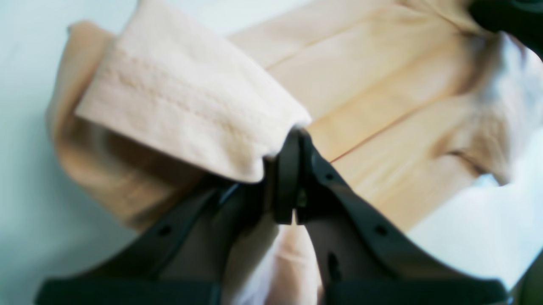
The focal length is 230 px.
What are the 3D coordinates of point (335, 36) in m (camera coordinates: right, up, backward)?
(0.054, 0.108, -0.208)

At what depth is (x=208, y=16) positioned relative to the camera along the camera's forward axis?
0.182 meters

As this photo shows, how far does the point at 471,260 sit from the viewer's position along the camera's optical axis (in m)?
0.185

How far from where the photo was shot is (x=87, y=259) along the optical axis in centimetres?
14.3

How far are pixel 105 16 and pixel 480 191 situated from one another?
32.7cm

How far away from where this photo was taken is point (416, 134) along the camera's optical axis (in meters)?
0.194

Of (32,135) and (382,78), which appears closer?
(32,135)

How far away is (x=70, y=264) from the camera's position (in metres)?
0.142

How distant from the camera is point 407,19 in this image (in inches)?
9.04

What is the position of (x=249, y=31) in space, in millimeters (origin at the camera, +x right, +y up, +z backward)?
(-22, 101, -188)

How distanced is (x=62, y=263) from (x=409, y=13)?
35.2 centimetres

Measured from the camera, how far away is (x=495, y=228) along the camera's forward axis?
0.192 metres

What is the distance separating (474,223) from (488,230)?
0.57 inches

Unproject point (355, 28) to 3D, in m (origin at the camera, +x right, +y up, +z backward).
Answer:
(0.073, 0.117, -0.212)

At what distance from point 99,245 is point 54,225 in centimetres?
2.9

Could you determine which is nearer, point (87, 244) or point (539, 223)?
point (87, 244)

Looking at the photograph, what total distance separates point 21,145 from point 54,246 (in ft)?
0.223

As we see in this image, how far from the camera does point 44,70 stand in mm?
152

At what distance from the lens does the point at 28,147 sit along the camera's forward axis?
145 millimetres

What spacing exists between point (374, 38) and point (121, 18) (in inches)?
8.32
